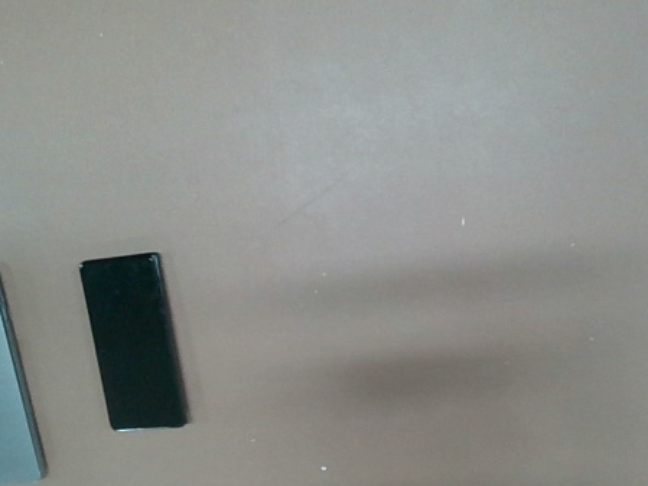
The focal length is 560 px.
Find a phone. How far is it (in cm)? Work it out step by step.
Pixel: (123, 286)
Opposite edges: (118, 257), (150, 428)
Size in pixels = √((150 - 118)² + (428 - 257)²) = 174 px
True size ≈ 15.6 cm
Depth = focal length · true size / size in pixels = 560 · 15.6 / 174 = 50.2 cm
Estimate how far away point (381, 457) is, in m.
0.502
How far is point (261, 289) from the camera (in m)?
0.481
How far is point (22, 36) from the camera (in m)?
0.457
